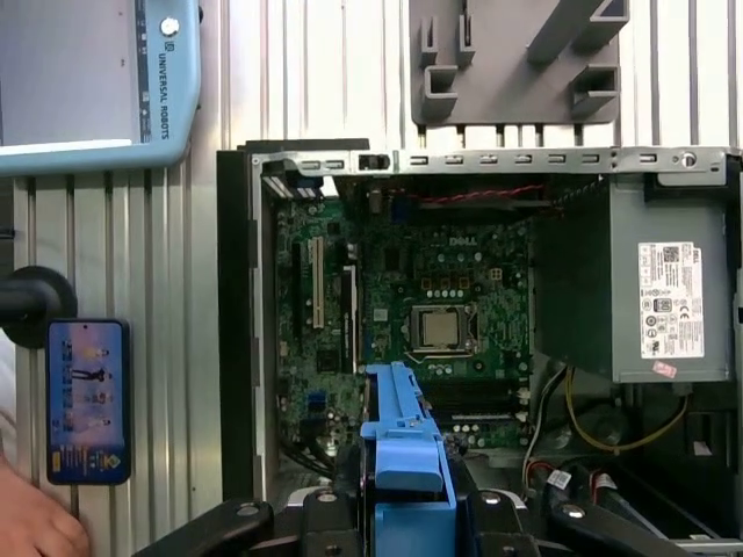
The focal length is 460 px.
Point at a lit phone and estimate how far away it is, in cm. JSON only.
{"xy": [87, 400], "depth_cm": 44.9}
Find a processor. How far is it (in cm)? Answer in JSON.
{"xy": [440, 331], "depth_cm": 44.1}
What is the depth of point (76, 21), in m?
0.44
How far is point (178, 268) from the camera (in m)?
0.46
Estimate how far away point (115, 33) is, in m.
0.43
